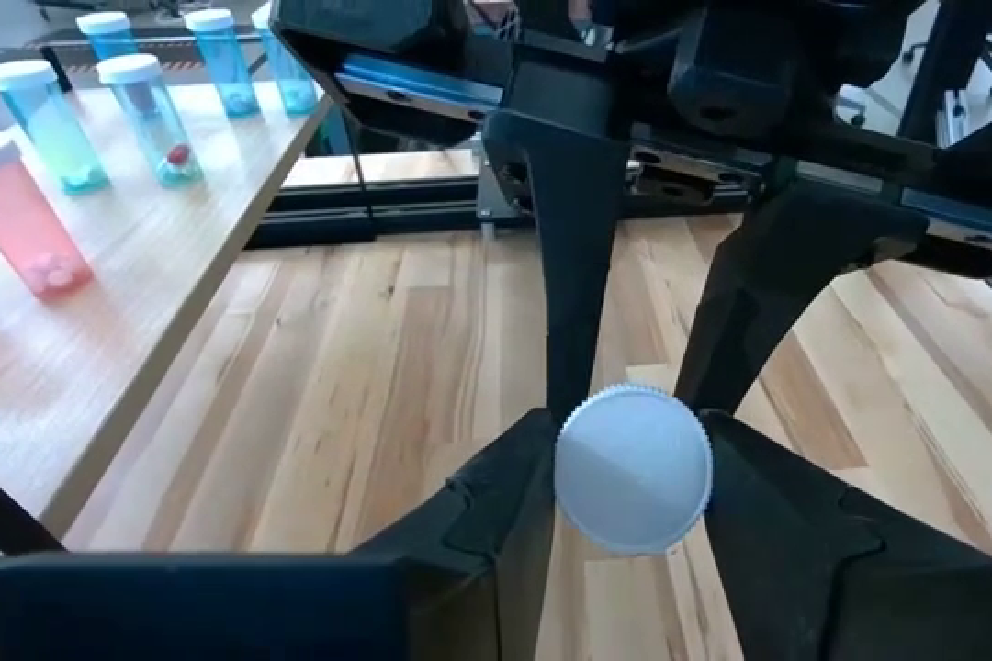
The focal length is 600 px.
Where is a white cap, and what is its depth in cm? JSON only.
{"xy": [634, 467], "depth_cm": 9.5}
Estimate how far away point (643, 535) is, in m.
0.09
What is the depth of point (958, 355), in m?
0.42
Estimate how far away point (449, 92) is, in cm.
13.7
